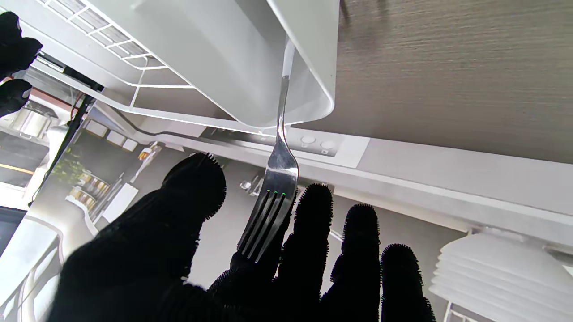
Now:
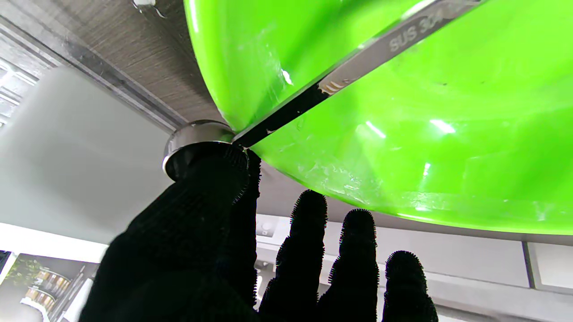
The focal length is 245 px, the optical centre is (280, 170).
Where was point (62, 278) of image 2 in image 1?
[102, 182]
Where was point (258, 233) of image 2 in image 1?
[316, 152]
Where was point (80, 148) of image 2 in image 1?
out of view
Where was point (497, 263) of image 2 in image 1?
out of view
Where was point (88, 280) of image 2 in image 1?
[126, 184]
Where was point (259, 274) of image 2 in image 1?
hidden
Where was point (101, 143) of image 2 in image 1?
out of view
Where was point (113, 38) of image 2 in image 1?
out of view
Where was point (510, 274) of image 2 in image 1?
out of view
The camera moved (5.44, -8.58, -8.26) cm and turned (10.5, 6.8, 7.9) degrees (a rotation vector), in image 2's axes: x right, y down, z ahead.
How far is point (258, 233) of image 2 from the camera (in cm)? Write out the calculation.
Same point in image 1: (316, 152)
Lens distortion: small
Corrected for the turn = (316, 152) rotated by (-10.5, -6.8, -7.9) degrees = (287, 194)
Shift in y = 194 - 233 = -39 px
Pixels from centre = 194 - 170 = 24 px
Depth = (focal length * move down - pixels from centre * move ahead) / shift = (245 * (-8.58) - 24 * (-8.26)) / (-39) = (-2102.1 - (-198.24)) / (-39) = -1903.86 / (-39) = 48.8 cm
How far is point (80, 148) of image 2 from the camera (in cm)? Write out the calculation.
Same point in image 1: out of view, so can't triangulate
Estimated depth: about 12.8 cm
